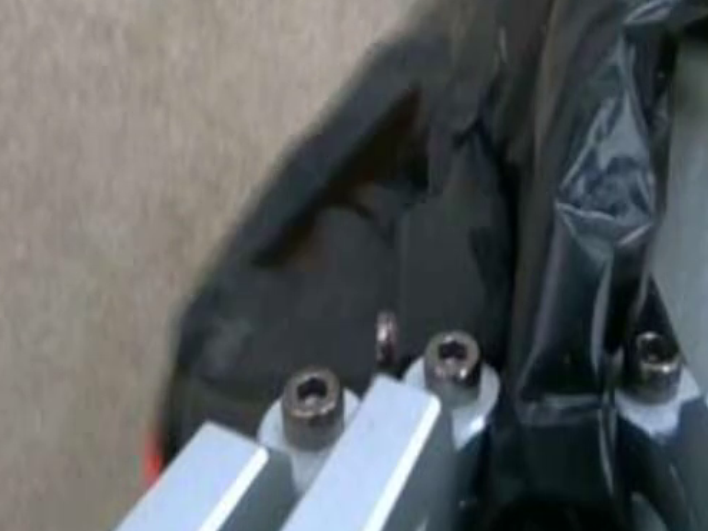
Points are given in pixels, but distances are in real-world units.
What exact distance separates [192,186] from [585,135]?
0.488 m

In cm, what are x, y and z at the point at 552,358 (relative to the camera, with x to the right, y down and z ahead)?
(2.5, 0.9, 8.6)

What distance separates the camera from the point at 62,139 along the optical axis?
1.782ft

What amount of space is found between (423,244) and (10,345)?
45.2 cm

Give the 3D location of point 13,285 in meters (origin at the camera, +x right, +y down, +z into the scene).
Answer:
(-0.224, 0.009, 0.505)

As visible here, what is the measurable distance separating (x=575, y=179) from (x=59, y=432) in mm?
458

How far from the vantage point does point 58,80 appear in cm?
55.5

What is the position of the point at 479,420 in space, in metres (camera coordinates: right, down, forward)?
(0.016, 0.015, 0.089)

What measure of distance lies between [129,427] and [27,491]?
0.063 m

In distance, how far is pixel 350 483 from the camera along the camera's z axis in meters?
0.074

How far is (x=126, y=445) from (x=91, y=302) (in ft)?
0.260

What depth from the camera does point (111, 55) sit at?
0.572m

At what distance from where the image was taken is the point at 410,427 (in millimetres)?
79

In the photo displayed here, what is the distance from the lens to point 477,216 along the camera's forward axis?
0.345 ft

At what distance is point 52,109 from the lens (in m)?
0.548

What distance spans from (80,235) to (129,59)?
118 mm

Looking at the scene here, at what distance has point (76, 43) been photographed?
22.40 inches

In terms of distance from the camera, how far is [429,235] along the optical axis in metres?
0.108
